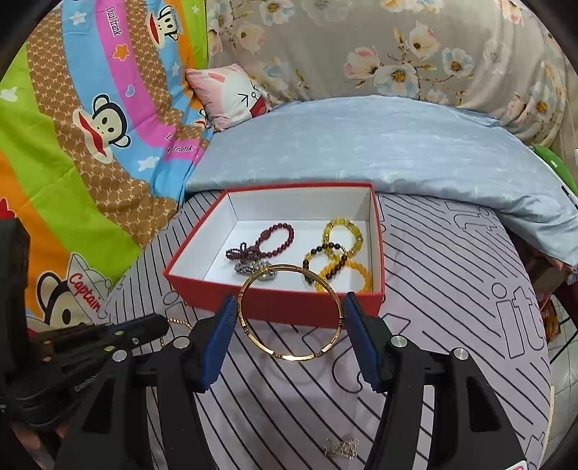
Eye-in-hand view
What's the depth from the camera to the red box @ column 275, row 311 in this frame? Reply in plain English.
Seen from the camera, the red box @ column 275, row 311 lies at a depth of 20.9 centimeters.
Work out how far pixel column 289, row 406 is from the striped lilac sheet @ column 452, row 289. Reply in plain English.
Straight-line distance, pixel column 289, row 406 to the striped lilac sheet @ column 452, row 289: 21.6 centimeters.
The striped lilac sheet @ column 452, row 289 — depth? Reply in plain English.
The estimated depth of the striped lilac sheet @ column 452, row 289 from the camera is 20.8 centimeters.
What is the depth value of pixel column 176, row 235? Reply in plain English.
Pixel column 176, row 235 appears at a camera distance of 38.5 centimeters.
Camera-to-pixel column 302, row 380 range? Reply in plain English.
Relative to the camera, pixel column 302, row 380 sits at a depth of 18.0 centimeters.
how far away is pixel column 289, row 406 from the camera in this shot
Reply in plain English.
Pixel column 289, row 406 has a depth from the camera of 16.2 centimeters.
